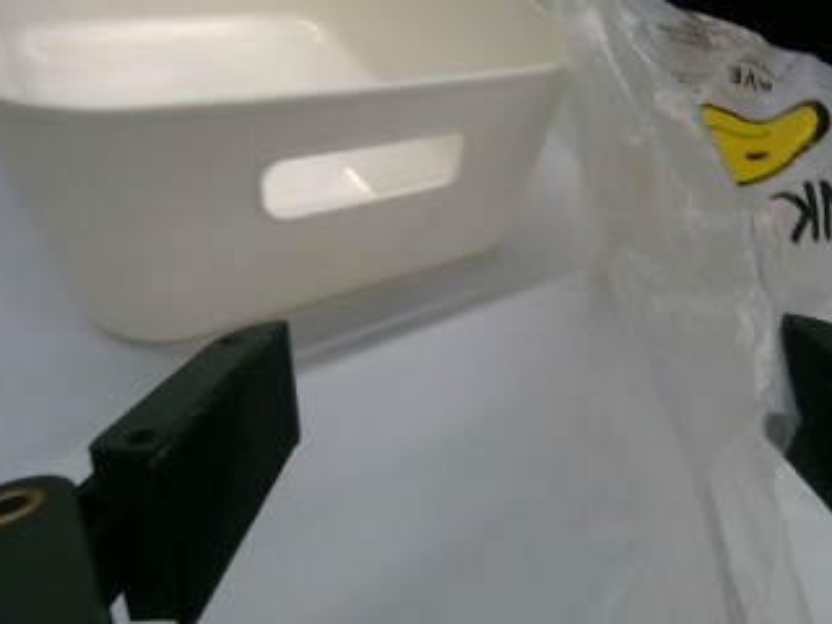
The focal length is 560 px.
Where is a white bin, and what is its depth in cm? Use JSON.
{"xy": [245, 167], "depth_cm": 15.3}
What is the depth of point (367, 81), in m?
0.349
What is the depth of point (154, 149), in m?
0.137
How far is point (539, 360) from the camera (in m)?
0.225
